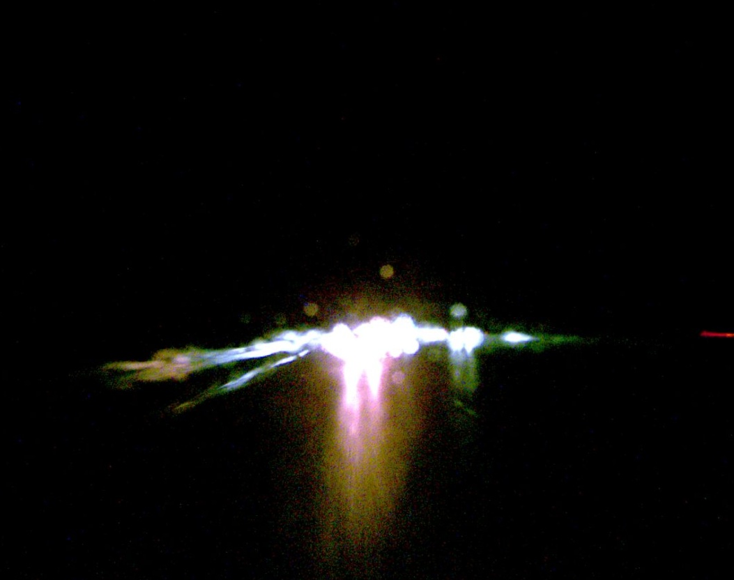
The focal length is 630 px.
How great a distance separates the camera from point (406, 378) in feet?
67.2

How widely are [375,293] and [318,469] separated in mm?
4976

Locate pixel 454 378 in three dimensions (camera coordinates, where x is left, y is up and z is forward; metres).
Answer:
(-2.76, -2.80, 20.09)

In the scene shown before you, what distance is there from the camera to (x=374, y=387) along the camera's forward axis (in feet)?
59.4

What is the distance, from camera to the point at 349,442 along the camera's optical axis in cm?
928

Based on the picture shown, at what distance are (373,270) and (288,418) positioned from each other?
9427mm

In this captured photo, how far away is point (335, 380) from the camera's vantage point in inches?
816

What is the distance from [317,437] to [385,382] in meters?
9.67

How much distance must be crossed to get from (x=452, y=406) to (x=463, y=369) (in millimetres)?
10633

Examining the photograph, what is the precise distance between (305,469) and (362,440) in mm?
2114

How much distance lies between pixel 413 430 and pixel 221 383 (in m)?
11.7

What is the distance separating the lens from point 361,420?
459 inches

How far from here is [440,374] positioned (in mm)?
22116

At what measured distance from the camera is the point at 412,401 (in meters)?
14.2

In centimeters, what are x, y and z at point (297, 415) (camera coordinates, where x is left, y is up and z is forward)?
(137, -249, 1248)

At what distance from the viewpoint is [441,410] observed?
493 inches

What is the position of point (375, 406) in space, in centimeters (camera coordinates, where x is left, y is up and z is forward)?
(-19, -252, 1369)

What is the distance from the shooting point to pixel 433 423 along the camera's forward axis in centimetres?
1094
